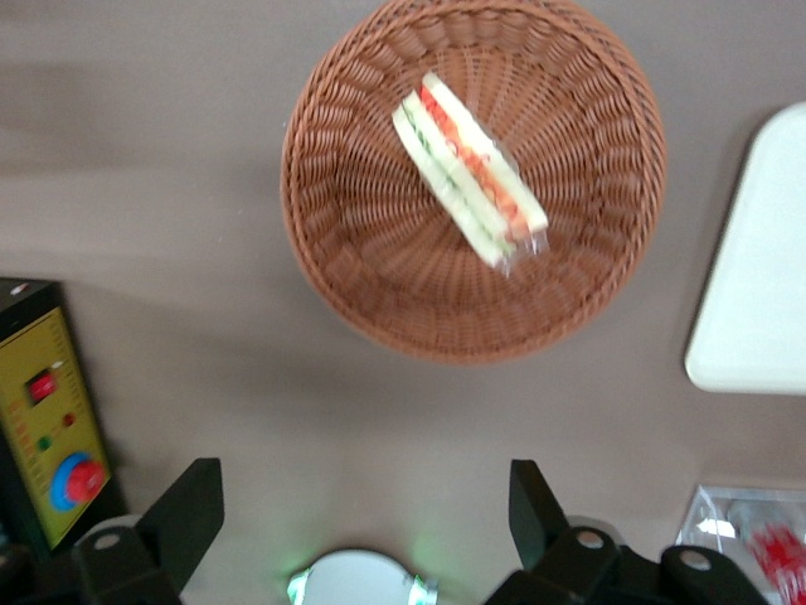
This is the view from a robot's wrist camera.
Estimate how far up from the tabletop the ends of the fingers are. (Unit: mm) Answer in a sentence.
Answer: I'd estimate 309 millimetres.
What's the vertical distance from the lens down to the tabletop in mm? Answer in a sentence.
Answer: The camera is at 431 millimetres.
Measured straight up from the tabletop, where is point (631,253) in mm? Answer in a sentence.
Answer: It's 54 millimetres up.
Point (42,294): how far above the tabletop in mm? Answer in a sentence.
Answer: It's 27 millimetres up.
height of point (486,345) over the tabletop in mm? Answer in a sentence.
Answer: Its height is 46 millimetres.
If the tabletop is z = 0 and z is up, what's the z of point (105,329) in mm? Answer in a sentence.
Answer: It's 0 millimetres up.
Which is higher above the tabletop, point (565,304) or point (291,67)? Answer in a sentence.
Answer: It's point (565,304).
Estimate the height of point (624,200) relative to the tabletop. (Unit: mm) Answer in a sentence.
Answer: Its height is 39 millimetres.
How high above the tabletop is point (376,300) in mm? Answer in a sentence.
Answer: It's 32 millimetres up.
